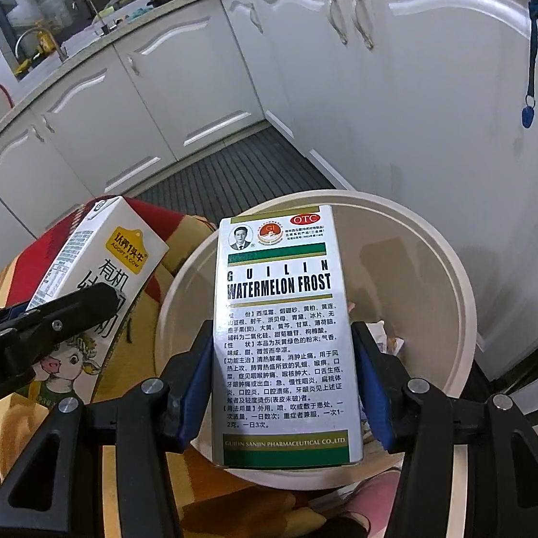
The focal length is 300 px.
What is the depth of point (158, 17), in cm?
82.0
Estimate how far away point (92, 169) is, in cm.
115.8
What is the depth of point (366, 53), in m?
0.365
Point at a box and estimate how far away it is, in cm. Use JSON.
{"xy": [285, 404], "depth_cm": 8.7}
